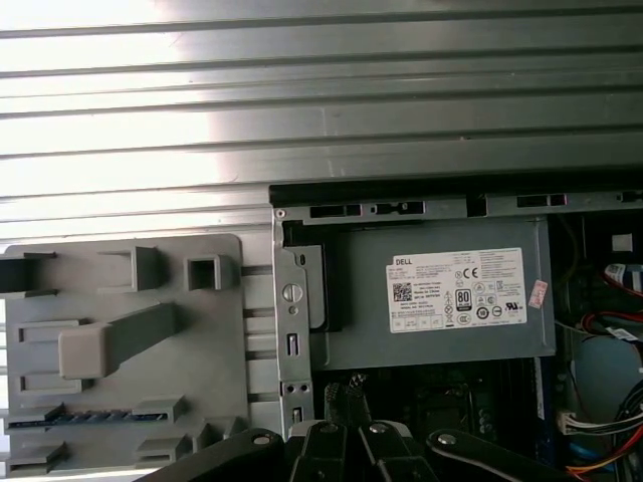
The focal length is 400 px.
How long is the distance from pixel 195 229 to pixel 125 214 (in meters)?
0.068

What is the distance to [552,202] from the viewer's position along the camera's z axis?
0.702 ft

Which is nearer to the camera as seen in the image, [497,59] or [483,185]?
[483,185]

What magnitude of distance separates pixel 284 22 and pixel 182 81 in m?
0.114

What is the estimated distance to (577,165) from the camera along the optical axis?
1.253 ft

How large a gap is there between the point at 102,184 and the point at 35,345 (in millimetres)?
161

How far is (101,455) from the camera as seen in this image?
1.182 feet

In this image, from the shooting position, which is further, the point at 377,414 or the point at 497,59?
the point at 497,59

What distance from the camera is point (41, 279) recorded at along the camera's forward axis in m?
0.365

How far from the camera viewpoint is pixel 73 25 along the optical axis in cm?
37.9

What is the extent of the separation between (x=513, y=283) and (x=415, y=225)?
2.53 inches

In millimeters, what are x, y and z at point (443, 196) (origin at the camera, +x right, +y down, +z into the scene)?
(66, -27, 211)

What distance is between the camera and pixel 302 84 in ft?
1.249

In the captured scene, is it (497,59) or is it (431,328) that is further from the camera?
(497,59)

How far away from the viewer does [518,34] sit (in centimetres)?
38.6

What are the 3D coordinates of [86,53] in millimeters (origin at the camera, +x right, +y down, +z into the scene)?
(-224, -185, 379)

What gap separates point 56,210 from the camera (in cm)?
37.4
